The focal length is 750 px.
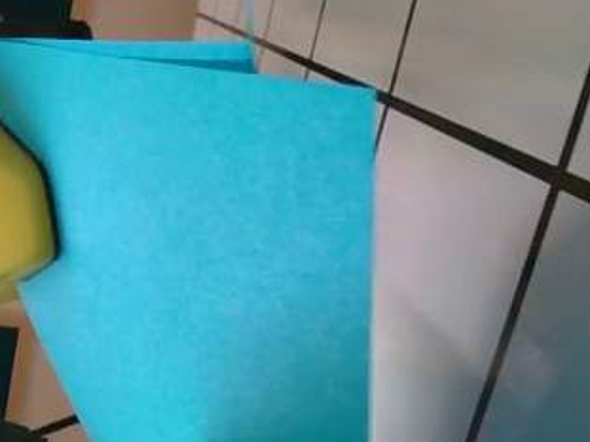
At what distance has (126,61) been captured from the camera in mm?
89

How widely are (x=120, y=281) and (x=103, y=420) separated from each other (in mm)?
34

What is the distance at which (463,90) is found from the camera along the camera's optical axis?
0.20 meters

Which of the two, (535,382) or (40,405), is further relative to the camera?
(40,405)

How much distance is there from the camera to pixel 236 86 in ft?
0.24

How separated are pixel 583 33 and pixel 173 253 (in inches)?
4.06

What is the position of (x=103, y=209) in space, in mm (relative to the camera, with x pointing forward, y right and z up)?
(103, -25, 1)

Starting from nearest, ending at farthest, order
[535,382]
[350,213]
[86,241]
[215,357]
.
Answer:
[350,213] < [215,357] < [86,241] < [535,382]

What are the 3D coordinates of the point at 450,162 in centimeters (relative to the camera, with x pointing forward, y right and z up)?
(19.5, 4.1, 1.5)

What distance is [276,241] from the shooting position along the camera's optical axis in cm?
7.3

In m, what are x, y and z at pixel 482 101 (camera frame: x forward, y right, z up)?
(0.184, 0.047, 0.030)

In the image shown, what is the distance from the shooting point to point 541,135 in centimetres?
15.8

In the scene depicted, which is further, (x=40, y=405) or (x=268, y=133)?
(x=40, y=405)

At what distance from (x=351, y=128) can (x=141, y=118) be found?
1.39 inches

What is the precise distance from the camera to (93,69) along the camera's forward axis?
95 millimetres

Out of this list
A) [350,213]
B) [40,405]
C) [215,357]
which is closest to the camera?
[350,213]

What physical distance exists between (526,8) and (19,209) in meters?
0.12

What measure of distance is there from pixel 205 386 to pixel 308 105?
0.04 m

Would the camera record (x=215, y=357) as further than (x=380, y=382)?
No

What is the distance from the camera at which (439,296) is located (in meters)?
0.19

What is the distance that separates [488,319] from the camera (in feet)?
0.55

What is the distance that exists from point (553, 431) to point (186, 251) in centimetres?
8.9

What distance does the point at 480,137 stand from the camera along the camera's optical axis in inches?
7.18
